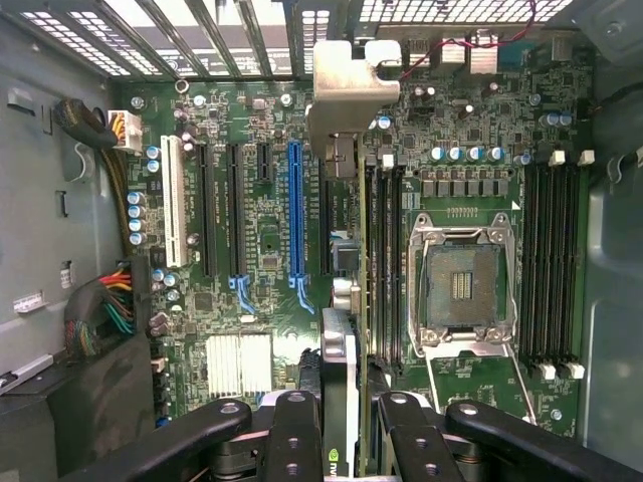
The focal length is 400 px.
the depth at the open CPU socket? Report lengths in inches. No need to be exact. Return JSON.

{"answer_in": 11}

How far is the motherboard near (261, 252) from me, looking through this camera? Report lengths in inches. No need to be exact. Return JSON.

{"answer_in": 11}

